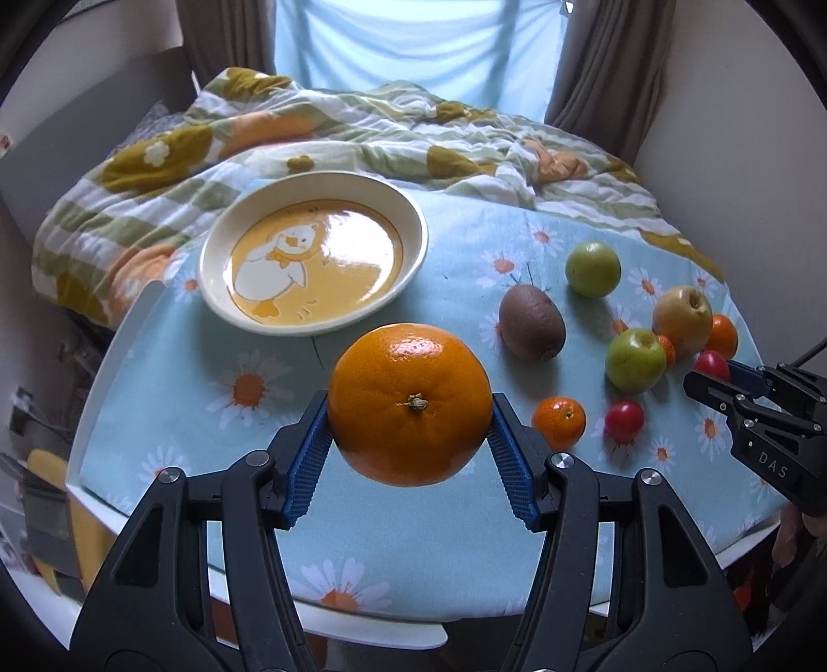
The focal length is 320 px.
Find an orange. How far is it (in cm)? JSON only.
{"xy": [409, 395], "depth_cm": 8.9}
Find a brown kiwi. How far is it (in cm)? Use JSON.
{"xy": [532, 327], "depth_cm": 21.5}
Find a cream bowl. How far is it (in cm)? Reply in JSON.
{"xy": [340, 185], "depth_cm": 31.0}
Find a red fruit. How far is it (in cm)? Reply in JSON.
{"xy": [624, 418], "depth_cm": 18.6}
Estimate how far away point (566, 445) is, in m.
0.177
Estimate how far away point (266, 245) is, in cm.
27.7
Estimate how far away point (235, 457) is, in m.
0.174
